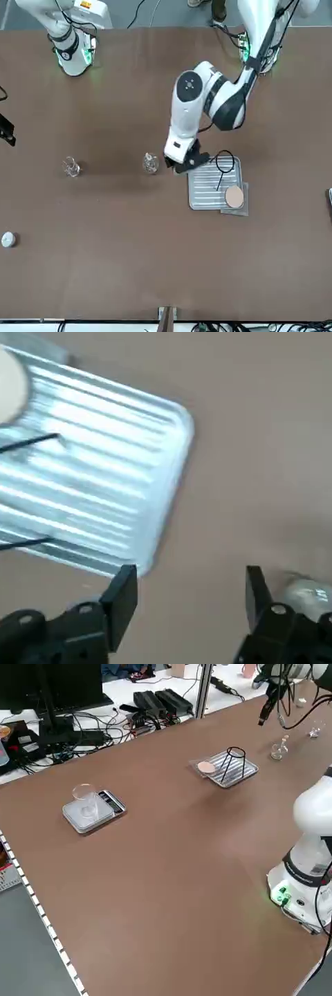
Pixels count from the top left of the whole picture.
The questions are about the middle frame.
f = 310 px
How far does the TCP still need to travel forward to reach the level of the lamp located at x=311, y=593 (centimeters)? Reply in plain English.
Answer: That'd be 17.7 cm.
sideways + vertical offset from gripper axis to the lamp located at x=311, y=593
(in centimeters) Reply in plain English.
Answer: Correction is 11.9 cm right and 10.1 cm down.
